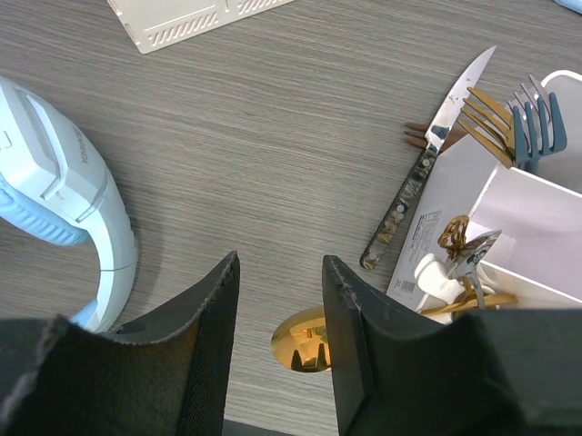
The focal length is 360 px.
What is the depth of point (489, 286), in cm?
27.0
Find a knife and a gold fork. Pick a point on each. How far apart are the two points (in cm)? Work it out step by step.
Knife: pixel (439, 129), depth ~ 30.9 cm
Gold fork: pixel (496, 122), depth ~ 17.3 cm
Gap across the image ~ 4.2 cm
Depth gap = 30.9 - 17.3 = 13.6 cm
Distance = sqrt(gap across the image**2 + depth gap**2) = sqrt(4.2**2 + 13.6**2) = 14.2 cm
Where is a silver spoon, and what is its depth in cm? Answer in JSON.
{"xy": [464, 267], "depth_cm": 18.0}
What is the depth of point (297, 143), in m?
0.306
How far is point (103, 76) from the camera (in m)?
0.305
